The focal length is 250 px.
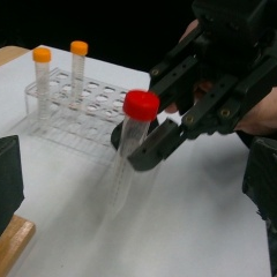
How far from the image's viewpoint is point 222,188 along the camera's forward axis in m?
0.333

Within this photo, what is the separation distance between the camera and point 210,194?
32.1 cm

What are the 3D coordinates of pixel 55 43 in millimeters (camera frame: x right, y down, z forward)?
(-416, -479, 1218)

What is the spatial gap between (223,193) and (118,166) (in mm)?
192

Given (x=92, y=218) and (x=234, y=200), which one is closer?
(x=92, y=218)

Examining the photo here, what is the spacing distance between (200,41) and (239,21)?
4.2cm

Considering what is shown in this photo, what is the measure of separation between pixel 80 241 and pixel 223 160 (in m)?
0.234

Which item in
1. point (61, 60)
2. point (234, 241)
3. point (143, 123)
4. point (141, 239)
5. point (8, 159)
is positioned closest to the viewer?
point (8, 159)

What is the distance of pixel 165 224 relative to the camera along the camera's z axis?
0.274 meters

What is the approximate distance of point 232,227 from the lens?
28.9 centimetres

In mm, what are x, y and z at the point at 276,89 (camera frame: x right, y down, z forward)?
(106, -38, 207)

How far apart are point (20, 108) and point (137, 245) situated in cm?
27.8

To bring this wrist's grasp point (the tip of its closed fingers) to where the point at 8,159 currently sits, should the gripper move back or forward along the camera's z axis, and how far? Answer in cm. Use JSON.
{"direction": "back", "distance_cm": 3.7}

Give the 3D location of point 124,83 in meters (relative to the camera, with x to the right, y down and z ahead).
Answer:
(-0.031, -0.110, 0.504)

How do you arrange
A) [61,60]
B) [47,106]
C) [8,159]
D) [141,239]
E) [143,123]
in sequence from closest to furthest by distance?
1. [8,159]
2. [143,123]
3. [141,239]
4. [47,106]
5. [61,60]

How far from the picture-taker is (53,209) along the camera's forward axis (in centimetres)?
26.0

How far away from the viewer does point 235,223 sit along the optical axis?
29.5 cm

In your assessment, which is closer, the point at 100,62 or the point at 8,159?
the point at 8,159

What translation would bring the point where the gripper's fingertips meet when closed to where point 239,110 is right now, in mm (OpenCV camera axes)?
(68, -26, 56)

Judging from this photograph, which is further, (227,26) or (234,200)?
(234,200)

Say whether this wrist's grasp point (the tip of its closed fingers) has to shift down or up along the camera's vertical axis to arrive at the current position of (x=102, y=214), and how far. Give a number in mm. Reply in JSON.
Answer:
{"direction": "down", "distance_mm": 74}

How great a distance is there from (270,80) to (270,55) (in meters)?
0.016

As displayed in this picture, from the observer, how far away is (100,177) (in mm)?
307

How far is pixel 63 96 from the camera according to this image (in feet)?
1.020

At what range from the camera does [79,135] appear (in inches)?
12.47

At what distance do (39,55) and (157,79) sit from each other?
0.154 meters

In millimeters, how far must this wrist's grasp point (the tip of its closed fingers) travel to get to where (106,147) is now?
235
